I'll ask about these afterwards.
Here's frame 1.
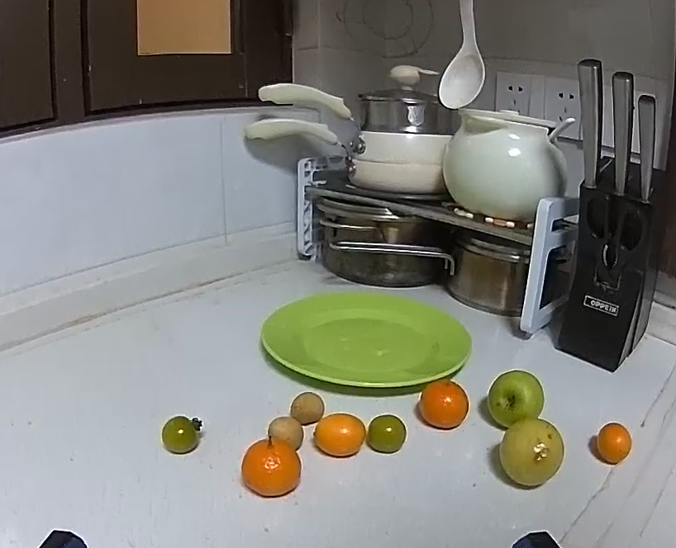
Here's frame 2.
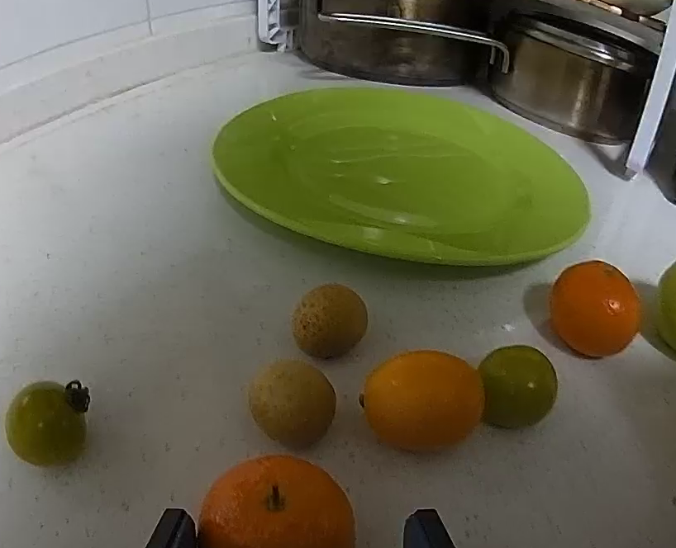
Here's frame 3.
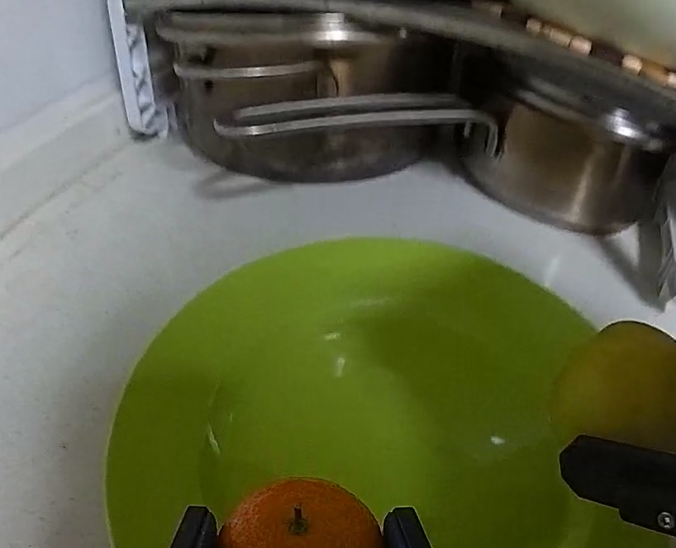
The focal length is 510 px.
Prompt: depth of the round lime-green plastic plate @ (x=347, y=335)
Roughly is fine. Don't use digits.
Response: twenty-three centimetres

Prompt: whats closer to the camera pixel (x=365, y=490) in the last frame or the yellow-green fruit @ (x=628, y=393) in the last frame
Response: the yellow-green fruit @ (x=628, y=393) in the last frame

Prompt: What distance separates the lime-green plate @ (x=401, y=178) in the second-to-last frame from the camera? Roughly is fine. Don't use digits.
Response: thirty centimetres

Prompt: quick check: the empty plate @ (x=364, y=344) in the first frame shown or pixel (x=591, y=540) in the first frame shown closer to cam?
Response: pixel (x=591, y=540) in the first frame shown

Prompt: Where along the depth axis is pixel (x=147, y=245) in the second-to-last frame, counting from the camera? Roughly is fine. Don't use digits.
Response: twenty-four centimetres

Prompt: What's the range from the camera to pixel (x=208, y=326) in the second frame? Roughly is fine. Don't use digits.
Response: twenty centimetres

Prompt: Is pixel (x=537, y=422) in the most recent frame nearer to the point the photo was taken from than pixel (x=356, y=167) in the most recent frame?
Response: yep

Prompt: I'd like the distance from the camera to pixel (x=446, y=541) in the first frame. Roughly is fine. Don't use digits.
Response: twenty-nine centimetres

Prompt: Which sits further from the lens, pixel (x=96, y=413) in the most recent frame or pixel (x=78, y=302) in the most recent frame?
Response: pixel (x=78, y=302) in the most recent frame

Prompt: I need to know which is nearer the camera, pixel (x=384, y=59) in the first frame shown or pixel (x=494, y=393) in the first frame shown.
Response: pixel (x=494, y=393) in the first frame shown

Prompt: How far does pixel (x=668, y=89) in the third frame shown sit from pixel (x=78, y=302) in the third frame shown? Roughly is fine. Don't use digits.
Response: thirty-two centimetres

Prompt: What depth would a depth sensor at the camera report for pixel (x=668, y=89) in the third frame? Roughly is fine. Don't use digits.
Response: twenty centimetres

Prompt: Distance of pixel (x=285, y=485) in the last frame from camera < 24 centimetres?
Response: yep

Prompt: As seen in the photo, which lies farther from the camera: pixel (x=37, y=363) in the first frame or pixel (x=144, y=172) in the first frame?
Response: pixel (x=144, y=172) in the first frame

